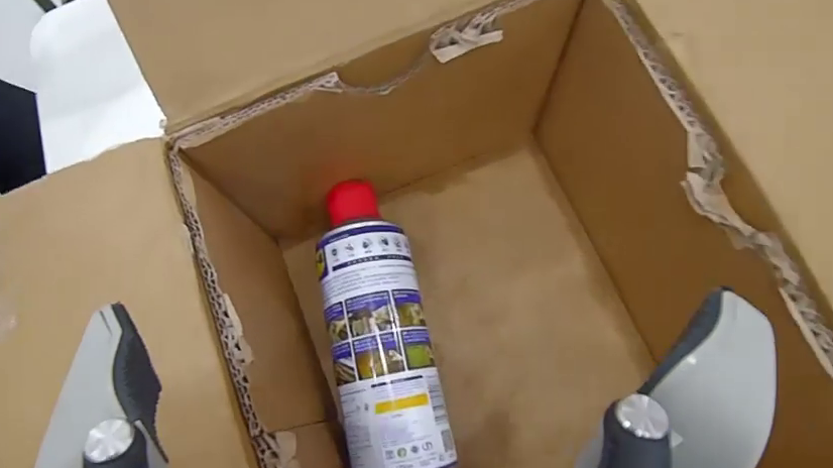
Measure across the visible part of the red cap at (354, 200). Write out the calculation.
True span ≈ 3.4 cm
Edges: (326, 206), (376, 196)
Apparent span = √((376 − 326)² + (206 − 196)²) = 51 px
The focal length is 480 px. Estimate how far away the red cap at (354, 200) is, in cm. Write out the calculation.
Distance = focal length × true span / apparent span = 480 × 3.4 / 51 = 32.0 cm
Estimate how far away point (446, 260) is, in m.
0.36
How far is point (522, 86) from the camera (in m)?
0.30
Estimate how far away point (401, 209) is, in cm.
36.9
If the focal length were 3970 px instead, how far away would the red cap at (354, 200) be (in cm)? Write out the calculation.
Distance = focal length × true span / apparent span = 3970 × 3.4 / 51 = 264.7 cm
